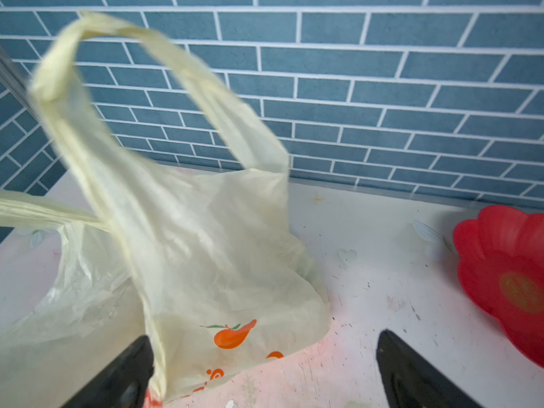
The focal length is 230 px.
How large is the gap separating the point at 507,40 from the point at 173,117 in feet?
1.83

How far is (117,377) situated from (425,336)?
1.426 ft

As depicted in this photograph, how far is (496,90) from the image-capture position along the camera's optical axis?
1.185 ft

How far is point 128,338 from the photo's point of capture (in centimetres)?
34.7

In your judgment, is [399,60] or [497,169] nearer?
[399,60]

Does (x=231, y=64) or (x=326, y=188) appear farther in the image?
(x=326, y=188)

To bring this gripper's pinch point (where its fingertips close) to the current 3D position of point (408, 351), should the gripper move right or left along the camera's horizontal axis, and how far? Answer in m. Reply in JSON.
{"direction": "right", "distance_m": 0.052}

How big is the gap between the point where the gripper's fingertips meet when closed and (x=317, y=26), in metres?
0.38

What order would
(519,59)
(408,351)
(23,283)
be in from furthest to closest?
1. (23,283)
2. (519,59)
3. (408,351)

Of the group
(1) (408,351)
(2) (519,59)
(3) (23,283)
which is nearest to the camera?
(1) (408,351)

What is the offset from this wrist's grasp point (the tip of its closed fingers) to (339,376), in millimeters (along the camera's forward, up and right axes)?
(240, -181, 103)

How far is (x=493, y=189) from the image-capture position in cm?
49.5

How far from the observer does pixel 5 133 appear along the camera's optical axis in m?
0.49

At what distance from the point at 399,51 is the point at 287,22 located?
164 millimetres

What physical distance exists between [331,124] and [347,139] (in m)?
0.05

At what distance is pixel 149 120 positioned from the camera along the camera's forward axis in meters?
0.53

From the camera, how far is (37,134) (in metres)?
0.55

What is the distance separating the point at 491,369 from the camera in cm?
34.0

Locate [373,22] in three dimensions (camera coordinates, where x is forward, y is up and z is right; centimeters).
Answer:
(32.4, 22.8, 13.5)

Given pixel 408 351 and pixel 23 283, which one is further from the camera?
pixel 23 283

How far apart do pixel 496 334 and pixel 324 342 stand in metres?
0.26

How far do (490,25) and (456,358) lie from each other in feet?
1.39

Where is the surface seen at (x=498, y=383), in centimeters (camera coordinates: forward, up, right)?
(33.1, -23.4, 31.5)

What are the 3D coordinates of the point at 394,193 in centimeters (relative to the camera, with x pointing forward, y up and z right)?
(53.3, 2.1, 27.4)

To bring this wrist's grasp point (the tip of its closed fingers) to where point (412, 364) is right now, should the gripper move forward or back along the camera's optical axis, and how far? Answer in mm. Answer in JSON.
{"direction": "back", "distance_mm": 19}

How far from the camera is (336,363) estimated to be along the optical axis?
34.2cm

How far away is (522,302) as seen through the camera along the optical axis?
392 millimetres
